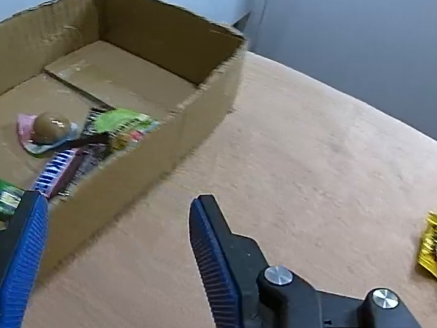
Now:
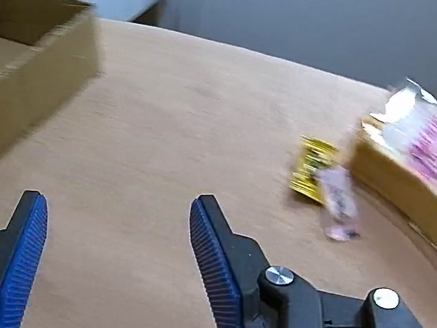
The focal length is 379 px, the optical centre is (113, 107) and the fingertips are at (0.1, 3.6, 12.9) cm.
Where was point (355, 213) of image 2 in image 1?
out of view
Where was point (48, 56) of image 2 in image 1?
[208, 94]
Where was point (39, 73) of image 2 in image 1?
[196, 112]
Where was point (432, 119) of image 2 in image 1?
out of view
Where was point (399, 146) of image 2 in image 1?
out of view
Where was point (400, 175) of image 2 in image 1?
out of view
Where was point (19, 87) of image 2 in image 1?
[178, 127]
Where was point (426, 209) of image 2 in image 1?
out of view
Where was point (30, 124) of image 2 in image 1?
[171, 162]
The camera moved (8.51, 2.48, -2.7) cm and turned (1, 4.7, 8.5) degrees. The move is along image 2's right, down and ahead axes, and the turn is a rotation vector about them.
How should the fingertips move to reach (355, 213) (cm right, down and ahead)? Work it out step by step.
In image 1: out of view, so can't triangulate
Estimated depth ≈ 19.3 cm
Right of the camera ≈ 15.0 cm
Down from the camera ≈ 6.6 cm
Offset = (right, down, depth) - fingertips = (15.0, 6.6, 19.3) - (0.1, 3.6, 12.9) = (14.9, 3.0, 6.4) cm
Would closing now pinch that exact spot? no
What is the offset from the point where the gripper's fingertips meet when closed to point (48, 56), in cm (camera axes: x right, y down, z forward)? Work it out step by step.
In image 1: (208, 94)
Lens distortion: small
Corrected for the turn = (208, 94) rotated by (-1, -4.7, -8.5) degrees = (173, 89)
Disparity in x = 173 - 48 = 125 px
Pixels from centre = 173 - 113 = 60 px
Depth = (focal length * move right - pixels from centre * move ahead) / disparity = (379 * 8.51 - 60 * (-2.7)) / 125 = (3225.29 - (-162)) / 125 = 3387.29 / 125 = 27.1 cm
Right of the camera ≈ -4.8 cm
Down from the camera ≈ -3.7 cm
Offset = (right, down, depth) - fingertips = (-4.8, -3.7, 27.1) - (0.1, 3.6, 12.9) = (-4.9, -7.3, 14.2) cm
Would closing now pinch that exact spot? no
